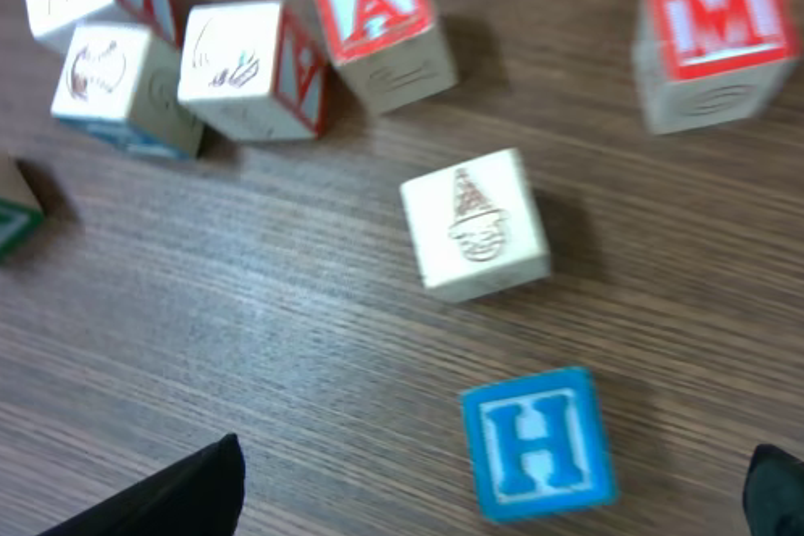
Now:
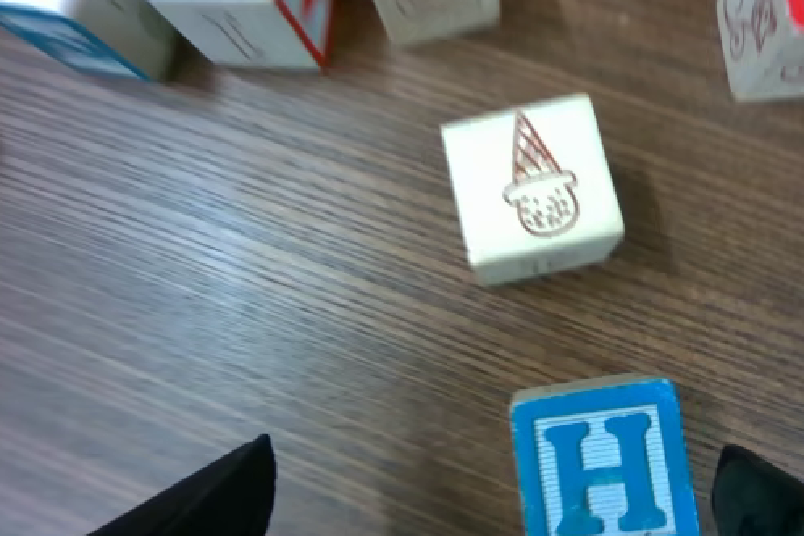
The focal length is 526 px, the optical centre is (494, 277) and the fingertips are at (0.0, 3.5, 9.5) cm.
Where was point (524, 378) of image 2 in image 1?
[491, 376]
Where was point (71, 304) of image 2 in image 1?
[139, 338]
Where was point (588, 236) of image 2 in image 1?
[517, 259]
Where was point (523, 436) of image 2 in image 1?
[471, 417]
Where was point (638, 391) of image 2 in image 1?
[558, 377]
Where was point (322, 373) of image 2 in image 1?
[330, 382]
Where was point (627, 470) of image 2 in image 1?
[551, 439]
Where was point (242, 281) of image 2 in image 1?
[266, 312]
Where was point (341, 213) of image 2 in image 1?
[340, 253]
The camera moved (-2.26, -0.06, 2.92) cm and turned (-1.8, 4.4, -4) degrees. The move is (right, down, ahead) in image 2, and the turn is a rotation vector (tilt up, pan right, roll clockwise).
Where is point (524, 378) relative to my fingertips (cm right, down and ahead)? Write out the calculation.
In image 1: (491, 376)
Lens distortion: small
With the camera's turn undone = (491, 376) rotated by (1.8, -4.4, 4) degrees = (444, 357)
Disparity in x = 444 − 524 = -80 px
Pixels from centre = 444 − 494 = -50 px
Depth = (focal length × move right − pixels from centre × move ahead) / disparity = (526 × (-2.26) − (-50) × 2.92) / (-80) = (-1188.76 − (-146)) / (-80) = -1042.76 / (-80) = 13.0 cm
Right of the camera = (x − centre x) × depth / focal length = (524 − 494) × 13.0 / 526 = 0.7 cm
Down from the camera = (y − centre y) × depth / focal length = (378 − 277) × 13.0 / 526 = 2.5 cm
Offset = (right, down, depth) − fingertips = (0.7, 2.5, 13.0) − (0.0, 3.5, 9.5) = (0.7, -1.0, 3.5) cm
Is that point where the fingertips would close? no
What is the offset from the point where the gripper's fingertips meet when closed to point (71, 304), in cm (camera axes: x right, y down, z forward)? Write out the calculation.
In image 1: (139, 338)
Lens distortion: small
With the camera's turn undone = (139, 338) rotated by (1.8, -4.4, 4) degrees = (75, 297)
Disparity in y = 297 − 304 = -7 px, too small to triangulate
Depth by eye ≈ 13.9 cm
Right of the camera = (x − centre x) × depth / focal length = (71 − 494) × 13.9 / 526 = -11.2 cm
Down from the camera = (y − centre y) × depth / focal length = (304 − 277) × 13.9 / 526 = 0.7 cm
Offset = (right, down, depth) − fingertips = (-11.2, 0.7, 13.9) − (0.0, 3.5, 9.5) = (-11.2, -2.8, 4.4) cm
Is that point where the fingertips would close? no
